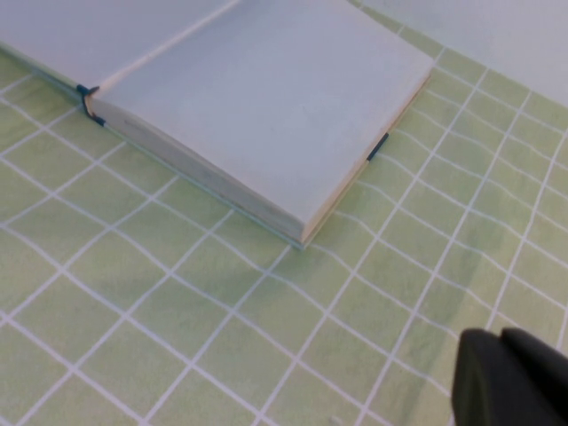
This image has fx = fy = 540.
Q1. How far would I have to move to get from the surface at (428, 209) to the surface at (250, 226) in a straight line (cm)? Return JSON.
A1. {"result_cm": 14.8}

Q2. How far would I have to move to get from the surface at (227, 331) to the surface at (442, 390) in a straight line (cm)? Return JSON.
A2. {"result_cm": 13.7}

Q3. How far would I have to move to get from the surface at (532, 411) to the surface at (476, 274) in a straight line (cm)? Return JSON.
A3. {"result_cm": 32.8}

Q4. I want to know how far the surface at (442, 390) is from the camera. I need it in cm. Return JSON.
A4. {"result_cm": 33.3}

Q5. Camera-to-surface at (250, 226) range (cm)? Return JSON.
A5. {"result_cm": 37.2}

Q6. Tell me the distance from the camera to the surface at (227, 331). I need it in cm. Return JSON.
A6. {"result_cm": 32.1}

